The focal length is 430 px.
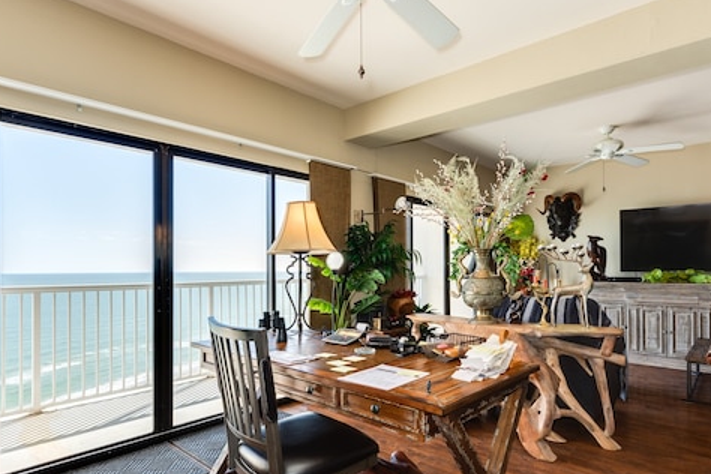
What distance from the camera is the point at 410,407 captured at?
139 centimetres

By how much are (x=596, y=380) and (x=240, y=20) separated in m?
3.37

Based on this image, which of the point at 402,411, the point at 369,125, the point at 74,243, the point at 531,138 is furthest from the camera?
the point at 531,138

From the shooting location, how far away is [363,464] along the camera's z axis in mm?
1618

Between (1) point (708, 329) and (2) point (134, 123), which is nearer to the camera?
(2) point (134, 123)

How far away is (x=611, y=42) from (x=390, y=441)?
2.92 m

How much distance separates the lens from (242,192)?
3.95 m

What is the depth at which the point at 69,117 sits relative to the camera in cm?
256

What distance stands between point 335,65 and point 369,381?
255cm

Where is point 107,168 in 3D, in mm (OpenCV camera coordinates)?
(-1849, -502, 3121)

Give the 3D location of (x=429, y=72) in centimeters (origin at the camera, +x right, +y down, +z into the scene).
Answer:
(57, -128, 347)

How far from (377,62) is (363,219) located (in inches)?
65.2

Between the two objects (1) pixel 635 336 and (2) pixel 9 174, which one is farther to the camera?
(1) pixel 635 336

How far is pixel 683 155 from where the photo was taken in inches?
215

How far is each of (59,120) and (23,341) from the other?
1.75m

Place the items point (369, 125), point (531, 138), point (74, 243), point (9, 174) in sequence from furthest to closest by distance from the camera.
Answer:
point (531, 138)
point (369, 125)
point (74, 243)
point (9, 174)

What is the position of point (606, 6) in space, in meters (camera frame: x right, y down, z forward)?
(1.46, -1.34, 2.65)

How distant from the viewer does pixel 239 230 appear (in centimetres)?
394

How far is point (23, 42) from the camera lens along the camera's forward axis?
2.28 metres

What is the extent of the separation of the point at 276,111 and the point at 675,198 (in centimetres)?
499

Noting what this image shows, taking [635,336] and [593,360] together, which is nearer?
[593,360]

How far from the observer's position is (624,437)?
2993 mm

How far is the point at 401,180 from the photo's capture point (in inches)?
194
